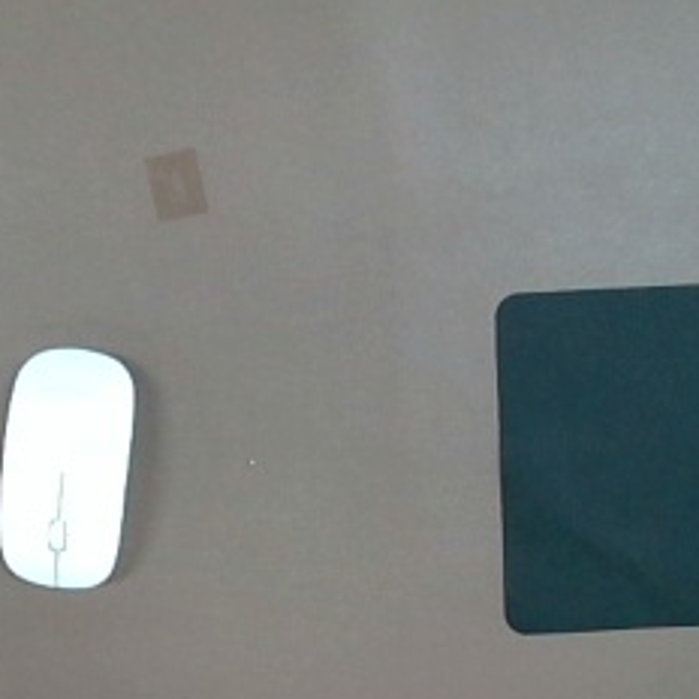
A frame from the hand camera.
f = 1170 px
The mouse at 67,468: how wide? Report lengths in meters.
0.061 m
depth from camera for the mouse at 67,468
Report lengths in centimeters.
55.2 cm
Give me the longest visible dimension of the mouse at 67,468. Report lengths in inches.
4.5 in
